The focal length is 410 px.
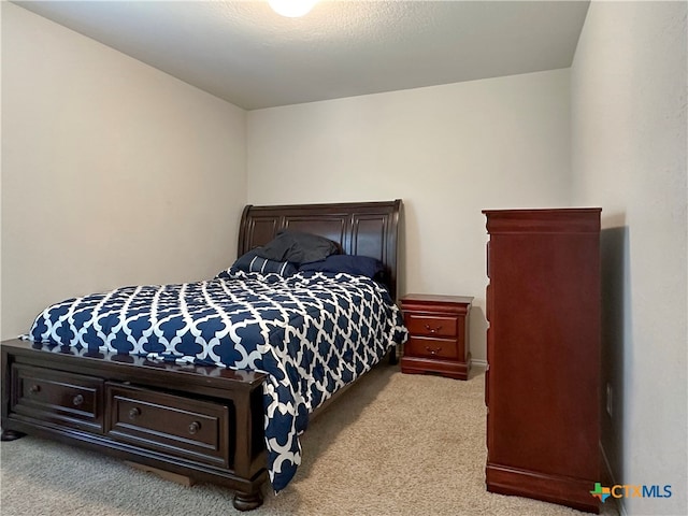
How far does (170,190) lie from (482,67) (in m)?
2.73

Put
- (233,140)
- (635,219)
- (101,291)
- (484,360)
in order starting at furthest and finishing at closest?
1. (233,140)
2. (484,360)
3. (101,291)
4. (635,219)

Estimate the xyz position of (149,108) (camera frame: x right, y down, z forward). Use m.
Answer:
(-1.53, -1.18, 3.25)

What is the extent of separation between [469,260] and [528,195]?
719mm

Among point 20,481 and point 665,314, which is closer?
point 665,314

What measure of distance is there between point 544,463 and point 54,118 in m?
3.25

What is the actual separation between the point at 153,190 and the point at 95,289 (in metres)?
0.90

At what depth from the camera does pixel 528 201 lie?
340cm

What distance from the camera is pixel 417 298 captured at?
3385 mm

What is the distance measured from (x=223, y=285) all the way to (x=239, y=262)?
1.84 feet

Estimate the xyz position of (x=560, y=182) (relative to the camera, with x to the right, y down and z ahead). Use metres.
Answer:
(1.75, -0.61, 3.32)

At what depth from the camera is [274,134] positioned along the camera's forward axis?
4293 millimetres

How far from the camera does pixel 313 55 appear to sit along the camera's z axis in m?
3.04

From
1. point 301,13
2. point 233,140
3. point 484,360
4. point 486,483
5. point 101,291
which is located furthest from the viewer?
point 233,140

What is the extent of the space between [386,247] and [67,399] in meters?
2.50

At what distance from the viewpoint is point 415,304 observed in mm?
3293

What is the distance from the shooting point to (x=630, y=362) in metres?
1.55

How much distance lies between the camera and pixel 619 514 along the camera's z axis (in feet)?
5.16

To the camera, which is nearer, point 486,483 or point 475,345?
point 486,483

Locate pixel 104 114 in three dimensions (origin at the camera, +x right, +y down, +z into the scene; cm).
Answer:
(-168, -101, 289)

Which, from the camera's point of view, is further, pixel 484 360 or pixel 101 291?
pixel 484 360

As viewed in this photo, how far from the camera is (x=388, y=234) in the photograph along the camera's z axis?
3.63 metres

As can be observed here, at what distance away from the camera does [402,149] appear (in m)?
3.78
